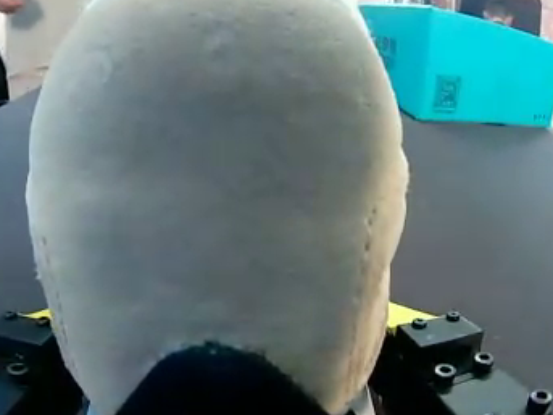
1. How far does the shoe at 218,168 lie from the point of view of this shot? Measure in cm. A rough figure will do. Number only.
5
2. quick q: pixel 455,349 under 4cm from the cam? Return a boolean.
false
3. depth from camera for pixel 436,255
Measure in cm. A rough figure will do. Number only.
18
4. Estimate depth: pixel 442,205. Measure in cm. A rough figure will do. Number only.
22
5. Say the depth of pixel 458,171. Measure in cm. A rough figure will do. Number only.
27
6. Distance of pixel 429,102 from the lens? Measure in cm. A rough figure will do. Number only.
37
